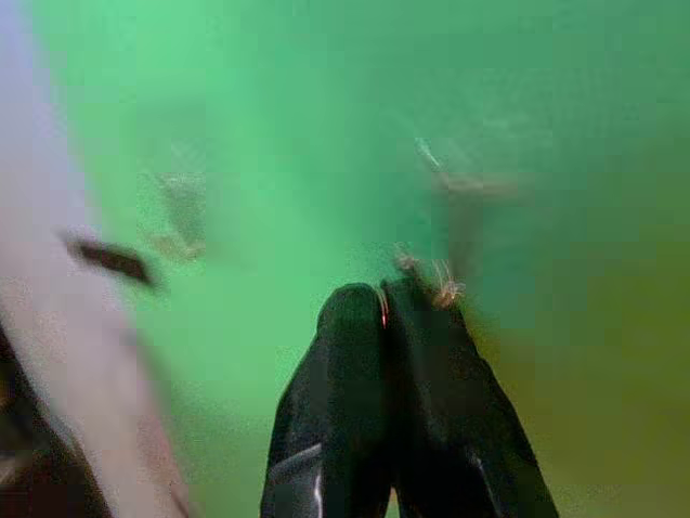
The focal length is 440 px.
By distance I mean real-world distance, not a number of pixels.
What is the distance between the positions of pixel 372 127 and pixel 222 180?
65mm

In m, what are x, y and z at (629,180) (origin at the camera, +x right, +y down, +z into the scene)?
(0.045, -0.012, 0.069)

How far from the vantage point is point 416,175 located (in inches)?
3.62

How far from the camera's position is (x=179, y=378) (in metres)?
0.240

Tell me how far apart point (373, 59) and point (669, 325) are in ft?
0.240

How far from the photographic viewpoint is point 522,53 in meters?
0.072

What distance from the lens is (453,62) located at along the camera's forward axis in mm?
79

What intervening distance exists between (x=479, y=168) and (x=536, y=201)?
0.040 ft

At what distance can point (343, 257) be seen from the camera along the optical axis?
0.377 feet

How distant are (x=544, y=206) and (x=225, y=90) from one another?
0.091 metres

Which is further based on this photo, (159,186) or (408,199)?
(159,186)

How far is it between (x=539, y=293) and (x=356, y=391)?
4.3 centimetres

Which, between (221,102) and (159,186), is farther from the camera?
(159,186)

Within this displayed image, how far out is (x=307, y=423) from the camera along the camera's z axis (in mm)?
61

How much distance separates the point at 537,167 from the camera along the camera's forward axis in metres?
0.077

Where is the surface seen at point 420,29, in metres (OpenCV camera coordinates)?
(0.014, -0.043, 0.081)

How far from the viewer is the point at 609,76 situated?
0.217ft

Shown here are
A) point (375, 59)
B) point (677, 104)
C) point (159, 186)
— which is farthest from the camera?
point (159, 186)

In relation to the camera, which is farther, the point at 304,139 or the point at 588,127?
the point at 304,139

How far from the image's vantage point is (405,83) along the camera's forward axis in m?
0.086

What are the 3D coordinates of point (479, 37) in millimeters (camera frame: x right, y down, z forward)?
(23, -38, 75)

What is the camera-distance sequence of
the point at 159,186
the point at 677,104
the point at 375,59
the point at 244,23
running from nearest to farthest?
the point at 677,104 < the point at 375,59 < the point at 244,23 < the point at 159,186

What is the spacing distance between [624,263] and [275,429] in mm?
63
